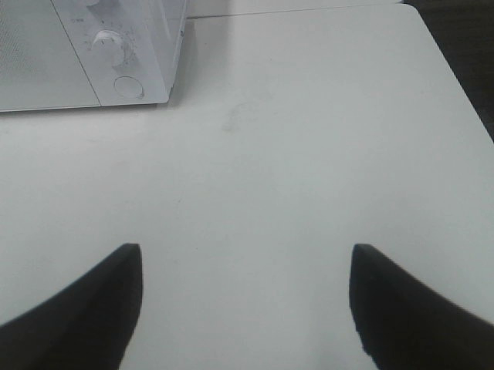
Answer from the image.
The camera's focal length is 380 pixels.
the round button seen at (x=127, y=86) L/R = Left.
